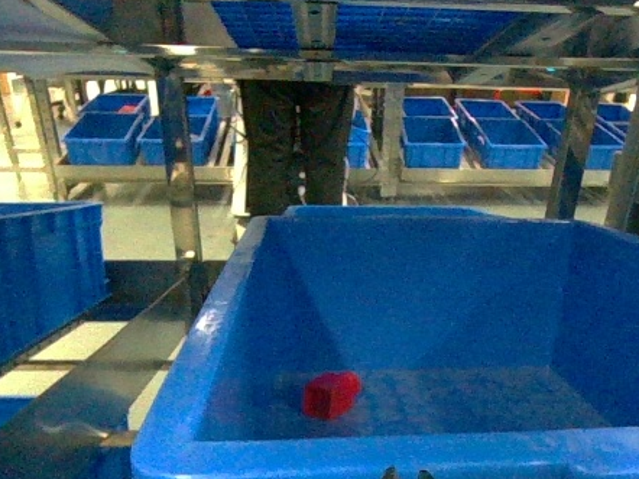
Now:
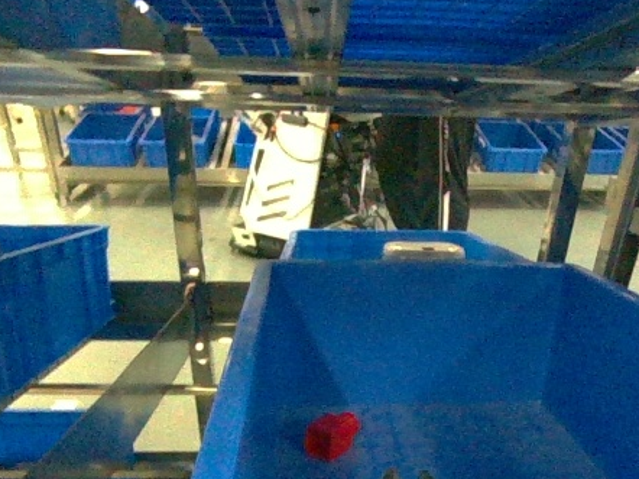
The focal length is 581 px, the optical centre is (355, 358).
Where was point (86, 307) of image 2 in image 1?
[78, 283]
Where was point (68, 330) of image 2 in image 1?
[59, 305]
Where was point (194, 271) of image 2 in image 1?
[190, 253]
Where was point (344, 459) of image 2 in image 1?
[345, 418]
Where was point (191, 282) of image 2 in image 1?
[187, 262]
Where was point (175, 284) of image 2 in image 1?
[171, 263]
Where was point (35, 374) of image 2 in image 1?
[24, 346]
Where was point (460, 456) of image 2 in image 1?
[466, 416]
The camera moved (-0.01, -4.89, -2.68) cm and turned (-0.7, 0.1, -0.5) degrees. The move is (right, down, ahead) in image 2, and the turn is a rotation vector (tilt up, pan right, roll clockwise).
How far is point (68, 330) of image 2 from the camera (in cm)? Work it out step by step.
Match in image 1: (59, 305)
Lens distortion: small
Corrected for the turn = (59, 305) rotated by (0.7, -0.1, 0.5) degrees = (58, 295)
Parallax in y = 295 - 330 = -35 px
Pixels from centre = 295 - 358 = -63 px
Depth = (focal length × move down - pixels from centre × move ahead) / parallax = (581 × (-4.89) - (-63) × (-2.68)) / (-35) = (-2841.09 - 168.84) / (-35) = -3009.93 / (-35) = 86.0 cm
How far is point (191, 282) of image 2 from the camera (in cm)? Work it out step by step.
Match in image 1: (187, 262)
Lens distortion: small
Corrected for the turn = (187, 262) rotated by (0.7, -0.1, 0.5) degrees = (186, 253)
Parallax in y = 253 - 282 = -29 px
Pixels from centre = 253 - 358 = -105 px
Depth = (focal length × move down - pixels from centre × move ahead) / parallax = (581 × (-4.89) - (-105) × (-2.68)) / (-29) = (-2841.09 - 281.4) / (-29) = -3122.49 / (-29) = 107.7 cm
